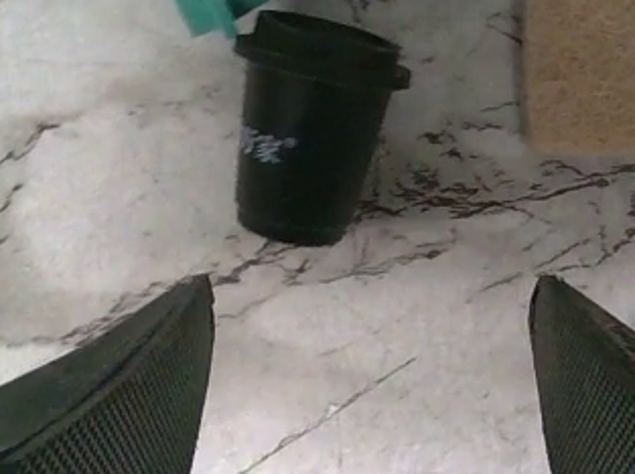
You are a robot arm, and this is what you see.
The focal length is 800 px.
Question: what depth is the spot at pixel <278, 179> at
(Unit: millimeters) Return JSON.
Answer: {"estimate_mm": 158}

Question: What distance is the spot at pixel <201, 90> from the camera at? (Unit: millimeters) Return JSON.
Answer: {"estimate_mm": 186}

Question: At what distance from the camera does the spot at pixel <272, 165> appear? (Unit: millimeters) Return JSON.
Answer: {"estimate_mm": 158}

Question: Work out how far the spot at pixel <629, 163> is from the camera's viewpoint. (Unit: millimeters) Return JSON.
Answer: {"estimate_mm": 174}

Question: Report the point-to-point distance between the spot at pixel <629, 163> and the spot at pixel <104, 108>. (Unit: millimeters) Return JSON.
Answer: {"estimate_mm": 122}

Question: Between the spot at pixel <327, 195> and the spot at pixel <104, 108>, which is at greater depth? Return JSON.
Answer: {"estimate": "spot at pixel <104, 108>"}

Question: Find the distance between the spot at pixel <21, 317> and the camera. (Unit: millimeters) Return JSON.
Answer: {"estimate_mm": 200}

